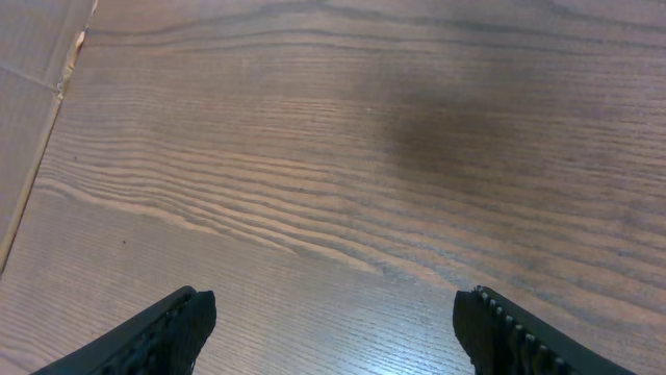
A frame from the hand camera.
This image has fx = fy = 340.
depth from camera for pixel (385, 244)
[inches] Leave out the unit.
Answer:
10.5
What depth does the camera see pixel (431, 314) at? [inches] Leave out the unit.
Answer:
9.7
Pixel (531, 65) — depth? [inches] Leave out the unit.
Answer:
10.3
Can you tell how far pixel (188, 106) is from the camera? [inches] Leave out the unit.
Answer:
14.3
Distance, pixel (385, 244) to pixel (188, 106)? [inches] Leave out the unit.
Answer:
10.1
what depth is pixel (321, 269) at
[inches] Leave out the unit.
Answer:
11.0
